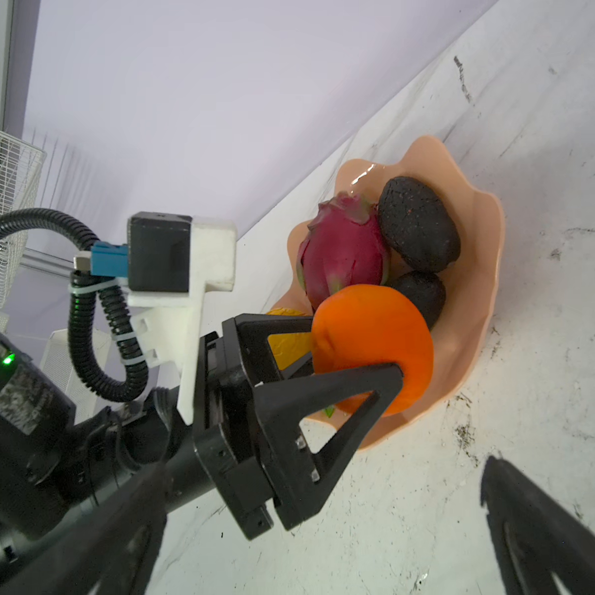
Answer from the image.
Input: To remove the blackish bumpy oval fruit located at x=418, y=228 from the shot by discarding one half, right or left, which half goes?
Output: Right
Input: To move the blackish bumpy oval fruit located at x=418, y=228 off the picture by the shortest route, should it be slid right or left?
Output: Right
